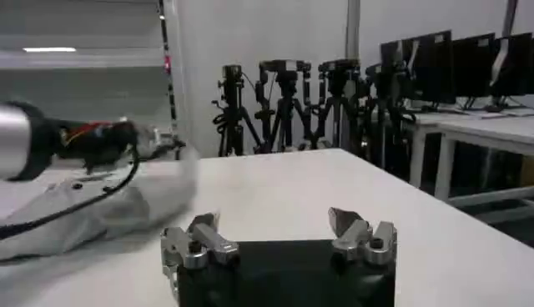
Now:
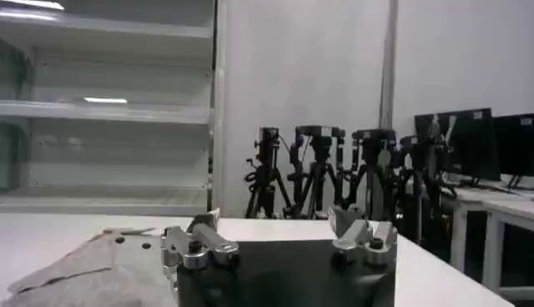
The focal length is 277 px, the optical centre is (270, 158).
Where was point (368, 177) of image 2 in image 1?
[335, 109]
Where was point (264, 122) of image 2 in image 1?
[225, 59]
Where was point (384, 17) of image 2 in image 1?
out of view
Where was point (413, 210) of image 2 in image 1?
[377, 138]
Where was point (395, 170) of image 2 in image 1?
[361, 100]
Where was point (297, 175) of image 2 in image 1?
[264, 113]
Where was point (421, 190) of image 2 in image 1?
[385, 118]
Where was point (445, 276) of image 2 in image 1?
[396, 189]
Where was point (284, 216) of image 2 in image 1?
[255, 154]
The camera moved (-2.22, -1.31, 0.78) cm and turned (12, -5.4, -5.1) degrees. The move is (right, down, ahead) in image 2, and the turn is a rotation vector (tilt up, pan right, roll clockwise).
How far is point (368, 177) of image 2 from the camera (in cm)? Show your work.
In image 1: (335, 109)
Lens distortion: small
With the camera's turn undone = (335, 109) rotated by (-12, 5.4, 5.1) degrees = (364, 174)
Shift in x = 364 - 368 = -4 px, too small to triangulate
Estimated depth: about 134.6 cm
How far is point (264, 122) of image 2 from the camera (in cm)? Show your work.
In image 1: (225, 59)
Lens distortion: small
With the camera's turn undone = (225, 59) rotated by (-12, 5.4, 5.1) degrees = (259, 119)
Shift in x = 259 - 264 = -5 px, too small to triangulate
Estimated depth: about 170.3 cm
